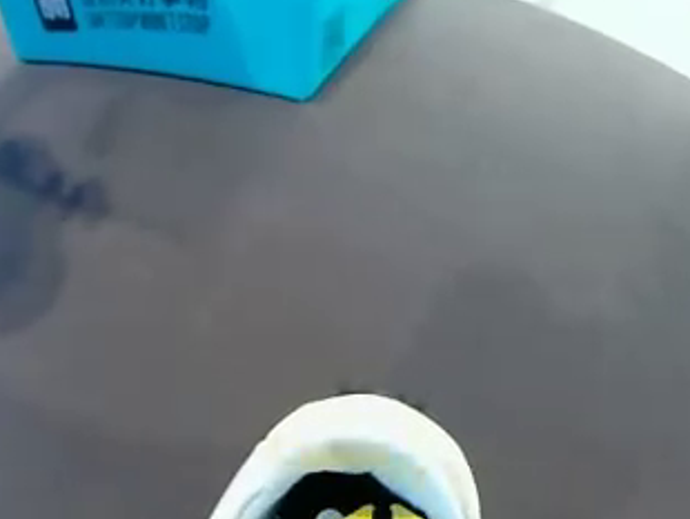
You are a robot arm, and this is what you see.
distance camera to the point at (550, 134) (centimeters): 33.7
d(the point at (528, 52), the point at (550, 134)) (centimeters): 13.3
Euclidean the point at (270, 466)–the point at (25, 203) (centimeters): 29.5
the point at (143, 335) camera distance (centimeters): 23.1
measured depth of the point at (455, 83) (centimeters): 36.3
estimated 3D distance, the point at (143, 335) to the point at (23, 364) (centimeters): 8.1
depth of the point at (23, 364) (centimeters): 21.8
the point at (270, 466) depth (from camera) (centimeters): 10.5
